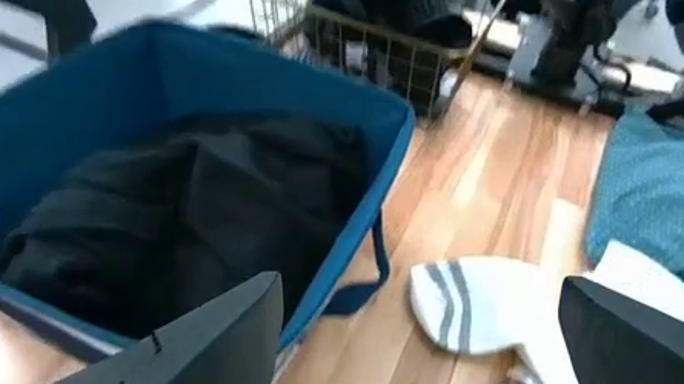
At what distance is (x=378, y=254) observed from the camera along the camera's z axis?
0.37 metres

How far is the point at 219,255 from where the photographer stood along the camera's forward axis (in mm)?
363

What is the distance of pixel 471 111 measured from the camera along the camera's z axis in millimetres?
667

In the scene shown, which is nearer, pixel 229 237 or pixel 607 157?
pixel 229 237

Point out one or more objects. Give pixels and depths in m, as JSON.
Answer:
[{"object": "navy tub", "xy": [342, 115], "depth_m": 0.460}]

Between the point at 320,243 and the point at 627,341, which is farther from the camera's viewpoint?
the point at 320,243

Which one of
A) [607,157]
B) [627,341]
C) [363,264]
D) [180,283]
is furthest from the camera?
[607,157]

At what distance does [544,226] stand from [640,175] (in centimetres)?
13.3

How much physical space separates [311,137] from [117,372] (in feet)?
1.28

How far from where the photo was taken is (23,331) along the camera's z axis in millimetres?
400

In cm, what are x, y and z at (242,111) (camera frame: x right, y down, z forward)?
(-9.8, -7.9, 50.5)

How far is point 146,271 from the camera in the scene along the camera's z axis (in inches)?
14.74

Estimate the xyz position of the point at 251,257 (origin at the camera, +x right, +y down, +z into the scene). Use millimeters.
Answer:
(-65, 48, 367)

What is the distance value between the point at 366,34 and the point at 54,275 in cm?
39.8

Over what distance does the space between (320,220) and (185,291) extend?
12.8 cm

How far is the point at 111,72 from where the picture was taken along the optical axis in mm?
465

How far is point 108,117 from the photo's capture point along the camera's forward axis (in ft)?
1.55

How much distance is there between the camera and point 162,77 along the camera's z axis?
1.694 feet
